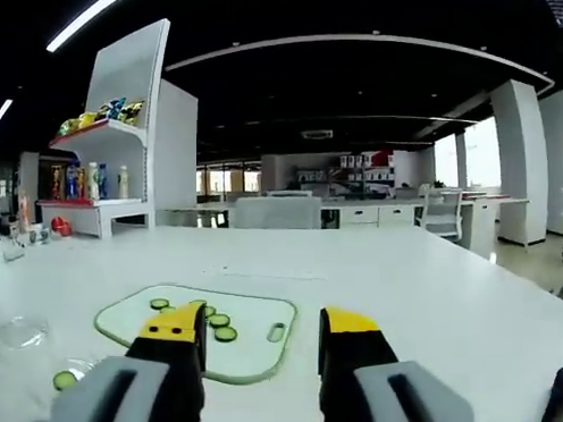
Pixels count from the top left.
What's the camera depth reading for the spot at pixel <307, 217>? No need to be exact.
118 centimeters
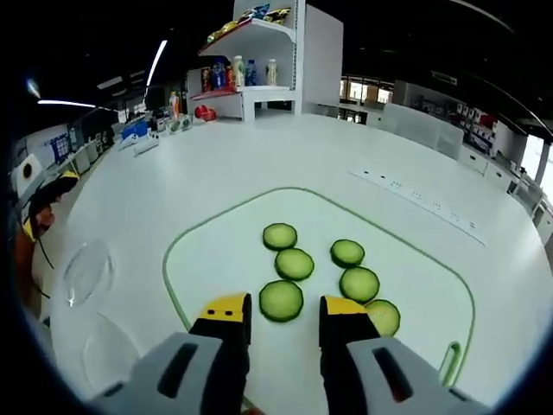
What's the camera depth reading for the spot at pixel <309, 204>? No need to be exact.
22 centimeters
